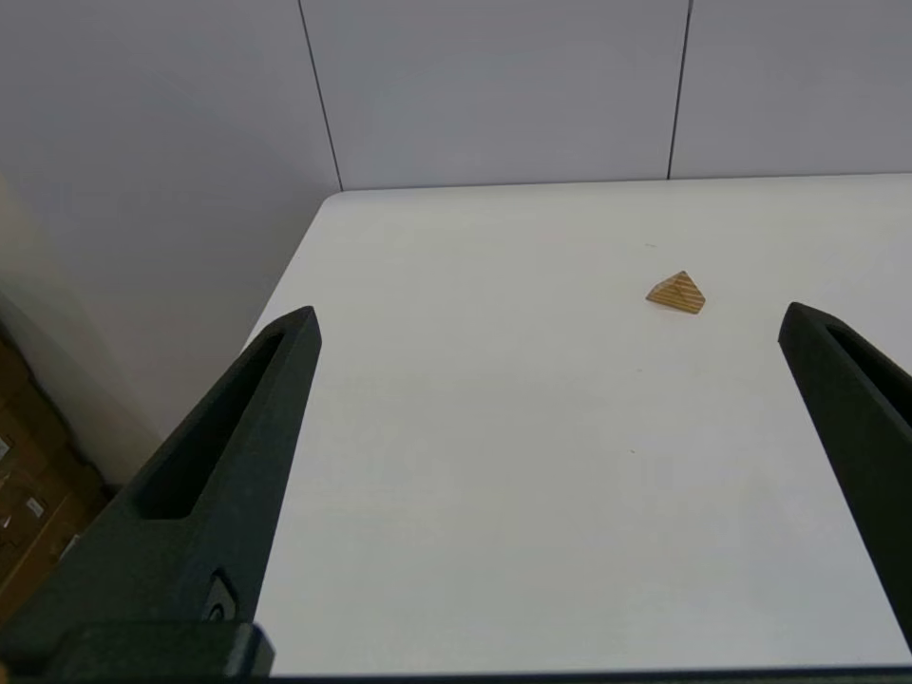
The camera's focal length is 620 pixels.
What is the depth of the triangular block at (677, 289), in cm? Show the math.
True size ≈ 4.1 cm
Endpoints: (658, 283), (703, 297)
Size in the image = √((703 − 658)² + (297 − 283)²) = 47 px
Depth = focal length × true size ÷ size in the image = 620 × 4.1 ÷ 47 = 54.1 cm
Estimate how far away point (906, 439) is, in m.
0.084
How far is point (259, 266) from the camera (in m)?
0.801
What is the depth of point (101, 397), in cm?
96.1
